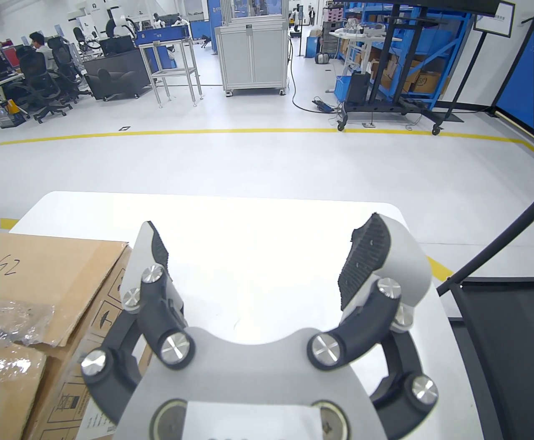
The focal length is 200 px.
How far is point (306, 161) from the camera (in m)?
1.702
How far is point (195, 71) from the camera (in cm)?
274.9
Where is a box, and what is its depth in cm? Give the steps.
Location: (427, 81)
Opposite edges: (422, 92), (430, 72)
Apparent size = √((430 - 422)² + (92 - 72)²) = 22 px
Real size ≈ 23.5 cm
Distance from the camera = focal length × real size / apparent size = 200 × 23.5 / 22 = 213.6 cm
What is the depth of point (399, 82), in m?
1.921
